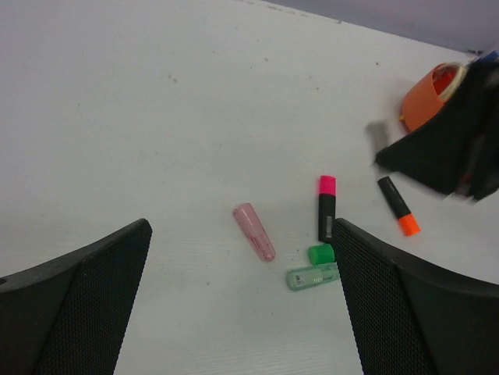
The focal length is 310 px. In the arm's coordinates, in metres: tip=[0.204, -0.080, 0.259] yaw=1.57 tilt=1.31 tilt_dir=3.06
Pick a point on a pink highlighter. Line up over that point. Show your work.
Pink highlighter: at (245, 214)
Where the gripper would land: (184, 298)
Gap right in the picture ≈ 0.070 m
Gap up in the picture ≈ 0.111 m
Picture right, in the arm's axes = (cos(yaw), sin(yaw)) = (cos(1.57), sin(1.57)) = (0.001, 1.000)
Picture up, in the arm's axes = (-sin(yaw), cos(yaw)) = (-1.000, 0.001)
Move = gap right × picture right + gap up × picture up = 0.070 × (0.001, 1.000) + 0.111 × (-1.000, 0.001) = (-0.111, 0.070) m
Target = tip + move = (0.204, -0.080) + (-0.111, 0.070) = (0.093, -0.010) m
Length of the move = √((-0.111)² + 0.070²) = 0.131 m
Lined up before moving (within 0.02 m)? 0.131 ≥ 0.02, so no
